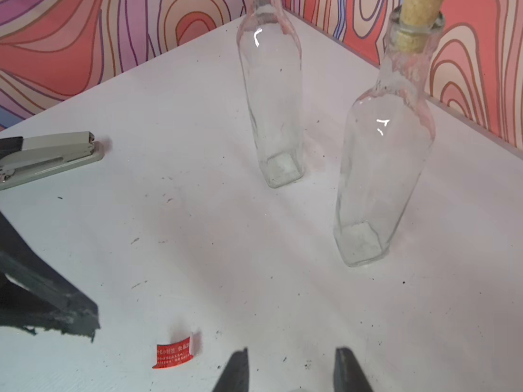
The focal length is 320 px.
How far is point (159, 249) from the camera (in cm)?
39.7
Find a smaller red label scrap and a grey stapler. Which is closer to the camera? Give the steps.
Smaller red label scrap: pixel (175, 353), depth ≈ 32.6 cm
Grey stapler: pixel (16, 159), depth ≈ 43.9 cm
Depths: 32.6 < 43.9
Answer: smaller red label scrap
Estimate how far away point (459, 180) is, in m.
0.437
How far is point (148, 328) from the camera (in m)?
0.346
